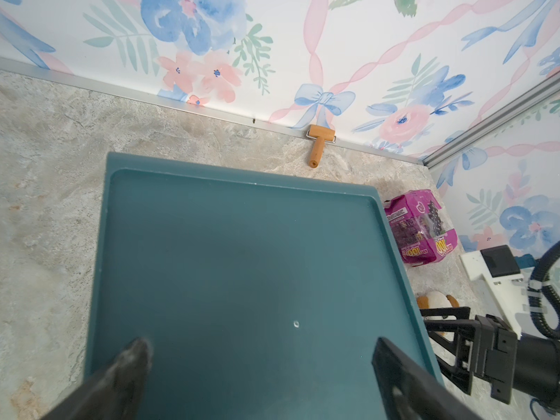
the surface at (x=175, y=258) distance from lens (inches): 4.5
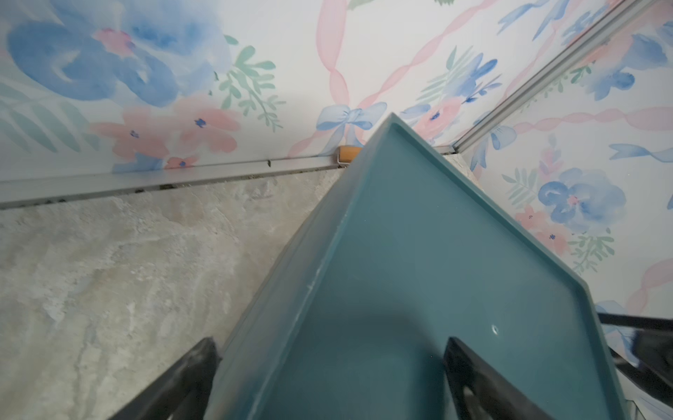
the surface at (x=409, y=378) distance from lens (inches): 3.5
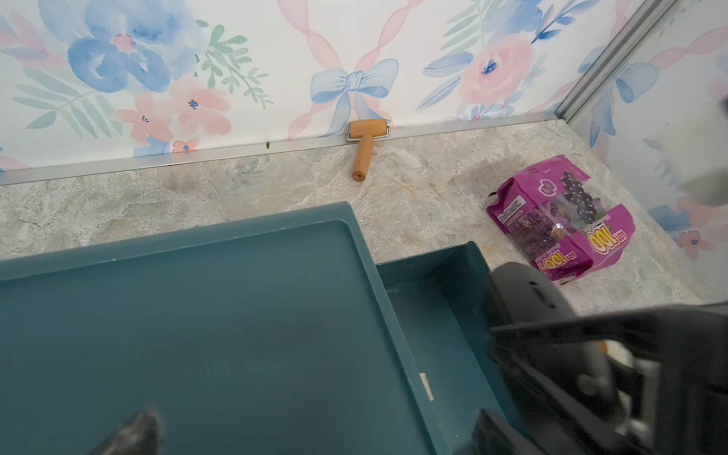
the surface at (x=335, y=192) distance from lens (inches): 18.9
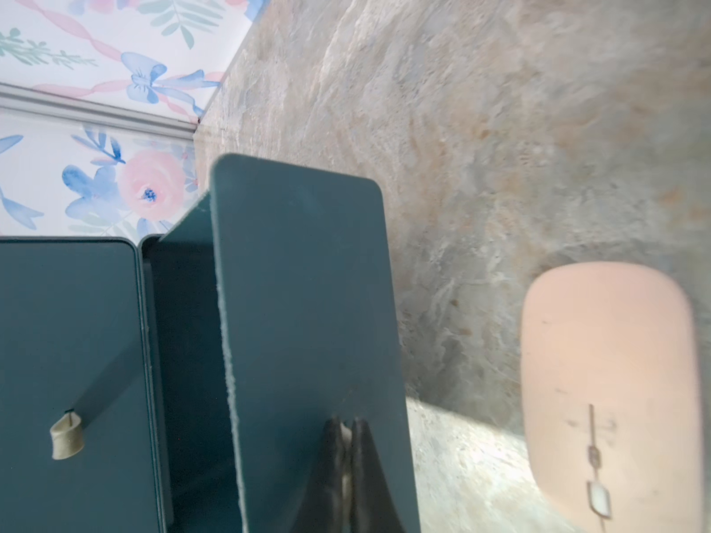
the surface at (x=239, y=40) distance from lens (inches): 17.3
